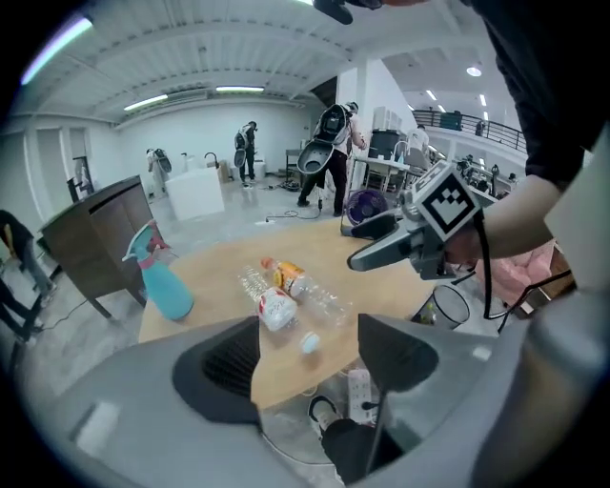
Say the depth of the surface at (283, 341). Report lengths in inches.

9.3 inches

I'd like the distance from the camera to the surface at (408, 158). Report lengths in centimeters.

164.0 centimeters

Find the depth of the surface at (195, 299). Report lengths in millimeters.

286 millimeters

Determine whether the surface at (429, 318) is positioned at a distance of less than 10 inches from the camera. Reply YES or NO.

NO

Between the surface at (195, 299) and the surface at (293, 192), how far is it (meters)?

2.824 meters

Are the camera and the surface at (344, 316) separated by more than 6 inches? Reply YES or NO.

YES

